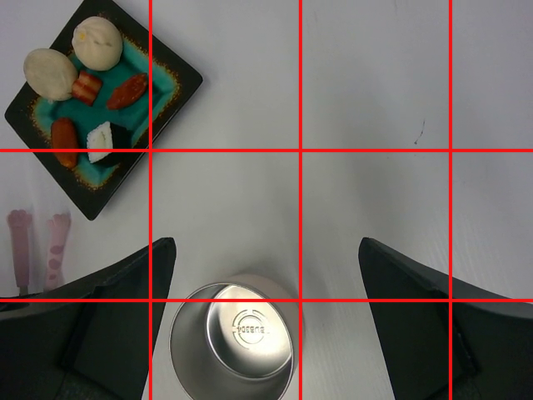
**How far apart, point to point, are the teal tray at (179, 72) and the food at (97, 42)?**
About 10.2 centimetres.

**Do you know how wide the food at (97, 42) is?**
Around 5.6 centimetres across.

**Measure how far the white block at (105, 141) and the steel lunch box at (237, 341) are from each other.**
Just about 25.8 centimetres.

